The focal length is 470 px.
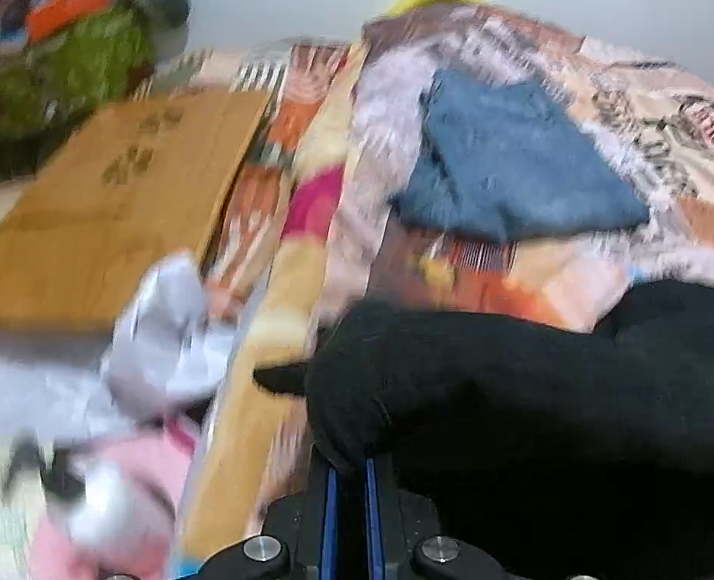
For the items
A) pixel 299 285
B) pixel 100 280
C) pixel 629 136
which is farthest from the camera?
pixel 629 136

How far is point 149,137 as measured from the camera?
24.37 inches

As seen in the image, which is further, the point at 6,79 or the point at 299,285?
the point at 6,79

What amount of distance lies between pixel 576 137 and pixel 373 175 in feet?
0.91

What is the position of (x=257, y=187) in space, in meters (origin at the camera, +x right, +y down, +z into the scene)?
(-0.126, -0.133, 0.585)

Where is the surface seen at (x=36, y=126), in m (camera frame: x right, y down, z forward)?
(-1.010, -0.553, 1.178)

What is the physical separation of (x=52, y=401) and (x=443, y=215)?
1.438 feet

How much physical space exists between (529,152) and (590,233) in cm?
13.2

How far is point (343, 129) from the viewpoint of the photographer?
0.56 metres

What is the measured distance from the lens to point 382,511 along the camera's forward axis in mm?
81

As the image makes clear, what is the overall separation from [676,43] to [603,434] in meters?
1.91

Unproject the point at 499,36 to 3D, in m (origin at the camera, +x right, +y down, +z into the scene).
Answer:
(0.229, -0.418, 0.661)

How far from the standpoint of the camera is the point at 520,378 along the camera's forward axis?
0.329ft

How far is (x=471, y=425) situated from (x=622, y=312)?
214 mm

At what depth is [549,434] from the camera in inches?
4.08

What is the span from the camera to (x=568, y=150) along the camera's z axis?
48.1 centimetres

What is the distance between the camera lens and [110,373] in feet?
1.17

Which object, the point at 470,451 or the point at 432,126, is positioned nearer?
the point at 470,451

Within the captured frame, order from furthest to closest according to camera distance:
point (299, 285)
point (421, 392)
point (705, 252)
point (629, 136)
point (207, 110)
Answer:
1. point (207, 110)
2. point (629, 136)
3. point (705, 252)
4. point (299, 285)
5. point (421, 392)

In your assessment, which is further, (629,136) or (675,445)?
(629,136)

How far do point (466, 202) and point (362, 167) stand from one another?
0.320 ft

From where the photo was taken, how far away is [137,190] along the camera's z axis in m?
0.52

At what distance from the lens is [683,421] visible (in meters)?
0.10
